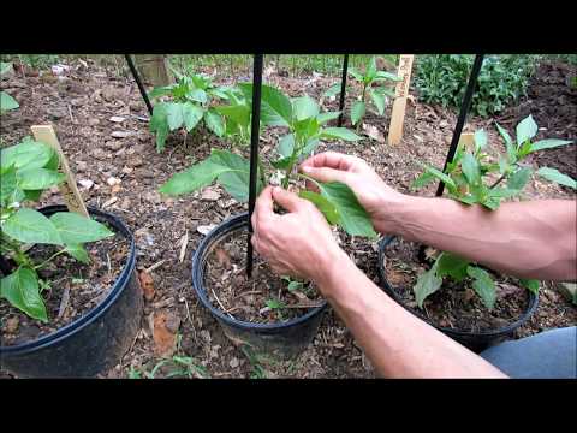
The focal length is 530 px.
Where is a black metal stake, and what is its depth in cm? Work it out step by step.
Location: (254, 158)
Endpoints: (249, 278), (259, 54)
Span in the image = sqrt((259 - 249)**2 + (278 - 54)**2) = 224 px
Real span ~ 32.1 cm
Depth = focal length * real span / span in the image = 530 * 32.1 / 224 = 76.0 cm
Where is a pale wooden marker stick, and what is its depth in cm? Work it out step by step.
Location: (64, 166)
Endpoints: (42, 125), (87, 217)
Span in the image = sqrt((87 - 42)**2 + (217 - 125)**2) = 102 px
Real span ~ 18.5 cm
Depth = focal length * real span / span in the image = 530 * 18.5 / 102 = 96.1 cm
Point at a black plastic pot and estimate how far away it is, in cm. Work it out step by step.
Location: (453, 333)
Endpoints: (380, 276), (507, 337)
Span in the image = sqrt((507 - 380)**2 + (337 - 276)**2) = 141 px
Real span ~ 26.1 cm
Depth = focal length * real span / span in the image = 530 * 26.1 / 141 = 98.1 cm
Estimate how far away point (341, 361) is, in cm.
103.3
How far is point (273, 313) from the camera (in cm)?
96.0
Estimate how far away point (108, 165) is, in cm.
130.5
